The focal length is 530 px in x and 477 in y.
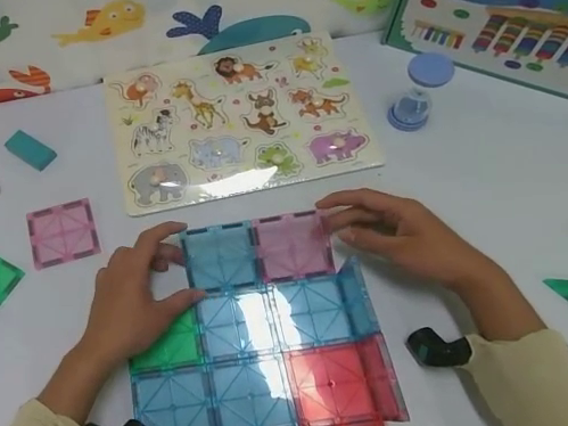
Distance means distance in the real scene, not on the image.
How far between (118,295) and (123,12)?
33.7cm

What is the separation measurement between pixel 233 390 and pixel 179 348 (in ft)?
0.22

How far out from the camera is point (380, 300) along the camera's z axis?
571 millimetres

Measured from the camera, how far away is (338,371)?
0.53 metres

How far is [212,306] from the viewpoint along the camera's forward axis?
1.797 feet

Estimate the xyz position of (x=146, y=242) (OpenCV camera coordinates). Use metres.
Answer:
(-0.133, 0.032, 0.506)

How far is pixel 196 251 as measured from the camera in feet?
1.80

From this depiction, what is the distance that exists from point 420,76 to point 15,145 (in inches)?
18.32

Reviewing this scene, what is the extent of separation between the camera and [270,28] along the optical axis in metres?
0.67

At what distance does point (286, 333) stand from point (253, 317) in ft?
0.12

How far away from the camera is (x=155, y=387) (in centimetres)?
51.3

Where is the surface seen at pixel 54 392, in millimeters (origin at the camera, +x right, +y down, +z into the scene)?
(-192, 169, 428)

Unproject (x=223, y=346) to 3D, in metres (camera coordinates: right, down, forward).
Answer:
(-0.061, 0.147, 0.531)

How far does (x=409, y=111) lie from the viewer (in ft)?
2.08

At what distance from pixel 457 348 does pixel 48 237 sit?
0.43 metres

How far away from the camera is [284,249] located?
0.56m

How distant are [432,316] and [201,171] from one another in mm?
289

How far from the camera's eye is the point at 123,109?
63.2 cm
